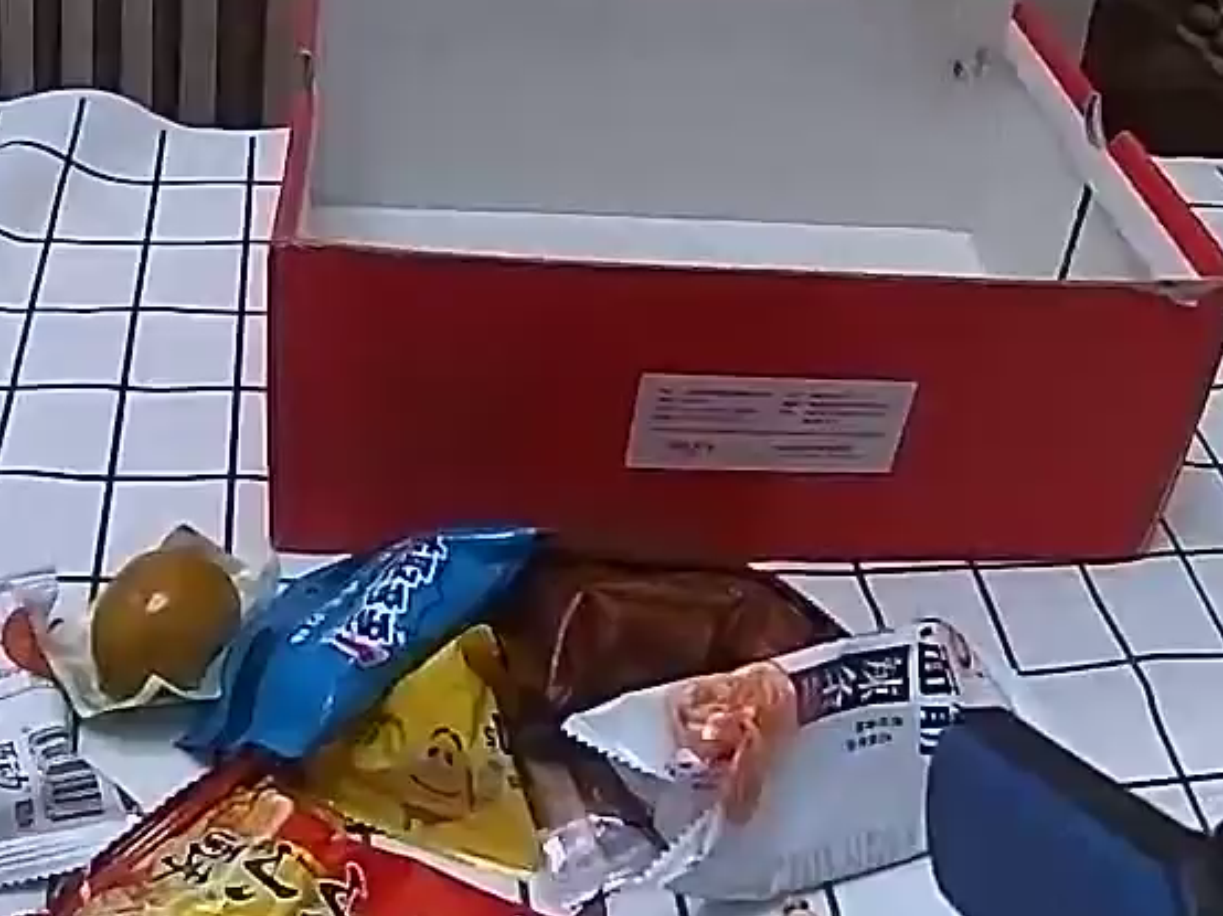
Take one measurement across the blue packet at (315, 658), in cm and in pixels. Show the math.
Actual size: about 9.3 cm
Opposite edges: (197, 756), (475, 528)
Apparent size = sqrt((475 - 197)^2 + (756 - 528)^2) = 360 px
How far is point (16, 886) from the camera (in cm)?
37.2
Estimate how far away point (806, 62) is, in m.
0.62
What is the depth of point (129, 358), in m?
0.56
